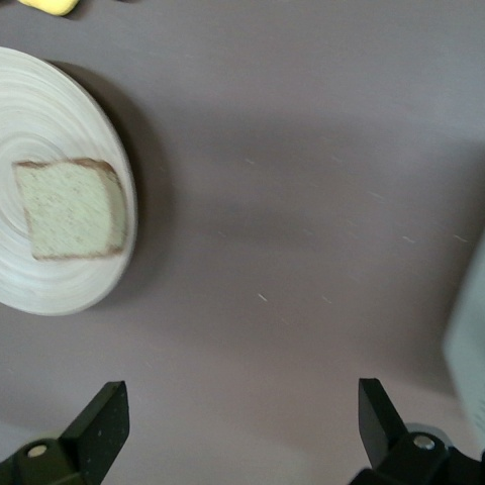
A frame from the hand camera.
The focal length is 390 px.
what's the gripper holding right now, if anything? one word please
nothing

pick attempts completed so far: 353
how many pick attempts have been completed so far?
353 pick attempts have been completed so far.

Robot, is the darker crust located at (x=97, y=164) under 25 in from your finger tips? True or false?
true

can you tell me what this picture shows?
a slice of bread sits on a round whitish plate on a plain grey surface, with two black gripper fingers at the bottom, a bit of something yellow at the top left and a pale object at the right edge.

